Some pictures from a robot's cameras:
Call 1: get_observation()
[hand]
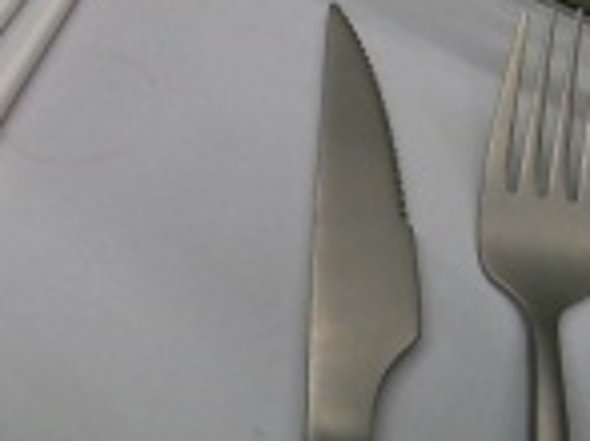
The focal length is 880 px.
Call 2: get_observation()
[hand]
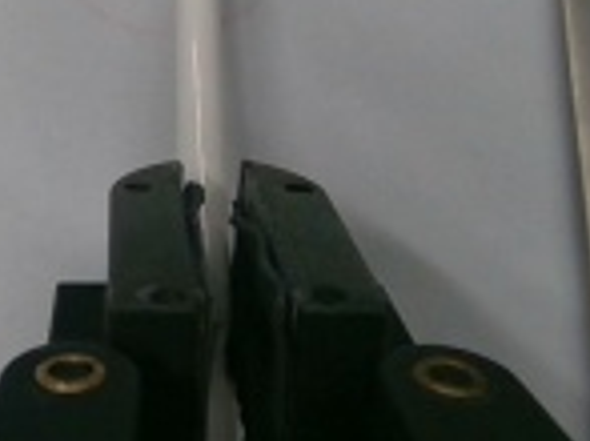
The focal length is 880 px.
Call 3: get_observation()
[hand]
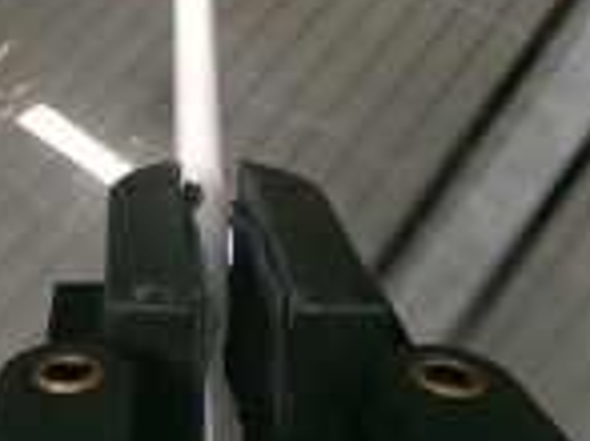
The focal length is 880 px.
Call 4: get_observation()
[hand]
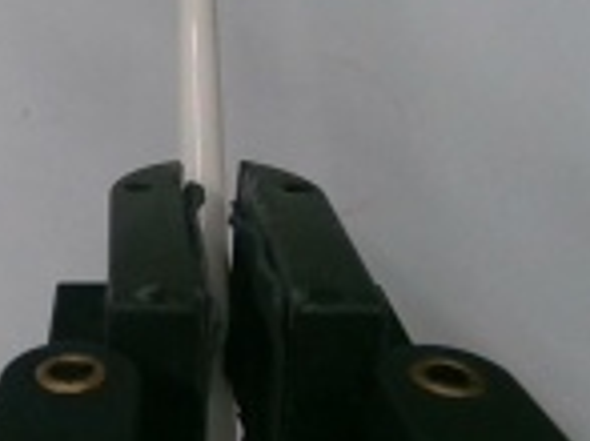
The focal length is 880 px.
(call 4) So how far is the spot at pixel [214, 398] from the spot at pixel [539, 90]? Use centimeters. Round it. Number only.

12

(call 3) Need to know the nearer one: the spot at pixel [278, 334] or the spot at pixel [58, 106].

spot at pixel [278, 334]

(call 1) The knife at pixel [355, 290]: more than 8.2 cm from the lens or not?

yep

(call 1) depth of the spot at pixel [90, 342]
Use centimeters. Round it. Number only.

17

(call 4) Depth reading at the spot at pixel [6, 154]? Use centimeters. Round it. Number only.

18

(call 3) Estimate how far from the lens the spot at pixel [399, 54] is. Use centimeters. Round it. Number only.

24

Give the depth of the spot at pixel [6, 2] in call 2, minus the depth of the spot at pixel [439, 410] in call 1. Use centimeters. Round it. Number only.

-3

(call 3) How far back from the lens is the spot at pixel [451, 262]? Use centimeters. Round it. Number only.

22

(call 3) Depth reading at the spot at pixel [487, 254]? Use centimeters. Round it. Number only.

22

